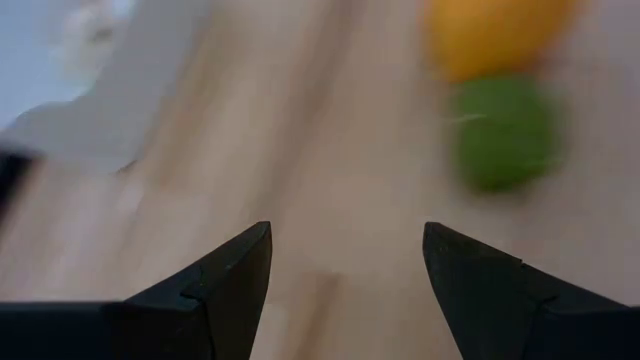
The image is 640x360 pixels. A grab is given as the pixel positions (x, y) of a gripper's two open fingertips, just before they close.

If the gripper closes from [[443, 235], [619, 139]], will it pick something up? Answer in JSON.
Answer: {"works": false, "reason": "slips"}

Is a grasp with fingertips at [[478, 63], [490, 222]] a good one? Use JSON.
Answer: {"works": false, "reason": "blocked"}

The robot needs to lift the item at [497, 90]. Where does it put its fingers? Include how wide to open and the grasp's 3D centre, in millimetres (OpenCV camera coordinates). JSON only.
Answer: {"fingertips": [[427, 129], [577, 166]], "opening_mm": 66, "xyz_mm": [82, -17, 152]}

